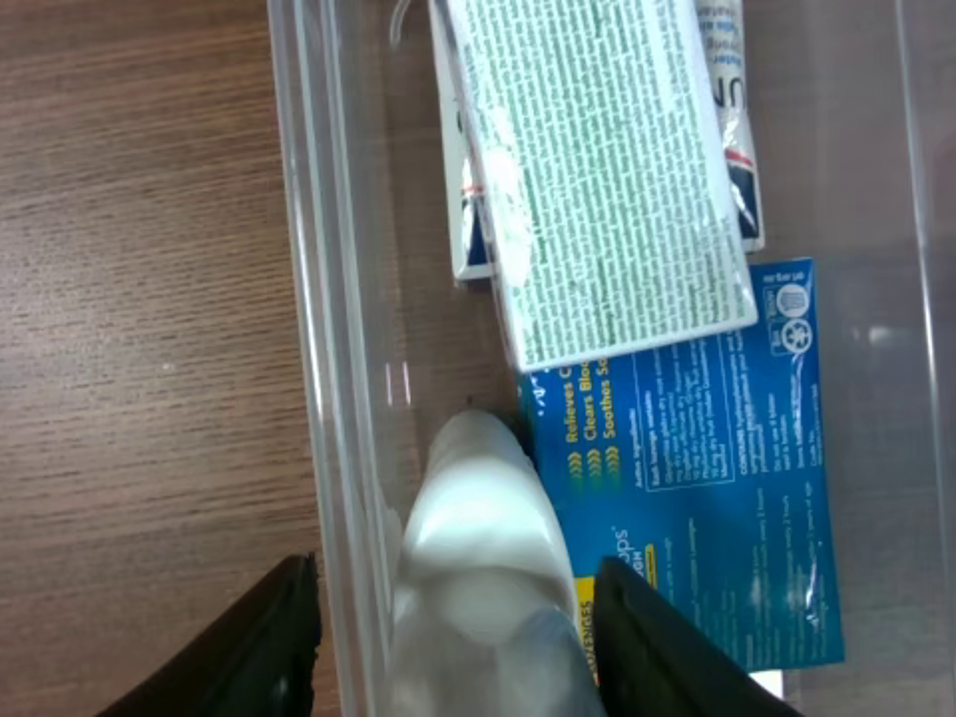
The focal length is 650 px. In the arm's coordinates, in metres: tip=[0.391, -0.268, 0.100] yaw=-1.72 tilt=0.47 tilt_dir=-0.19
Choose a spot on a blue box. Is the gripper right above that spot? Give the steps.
Blue box: at (672, 427)
Where the gripper would land: (454, 589)
Gap right in the image ≈ 0.057 m
Gap up in the image ≈ 0.018 m
Image right, in the arm's axes = (cos(yaw), sin(yaw)) = (cos(-1.72), sin(-1.72)) = (-0.149, -0.989)
Image up, in the arm's axes = (-sin(yaw), cos(yaw)) = (0.989, -0.149)
Move = gap right · image right + gap up · image up = 0.057 · (-0.149, -0.989) + 0.018 · (0.989, -0.149) = (0.009, -0.059) m
New position = tip + move = (0.391, -0.268) + (0.009, -0.059) = (0.400, -0.327) m
Length of the move = √(0.009² + (-0.059)²) = 0.060 m
Lined up (within 0.02 m)? 0.060 ≥ 0.02, so no
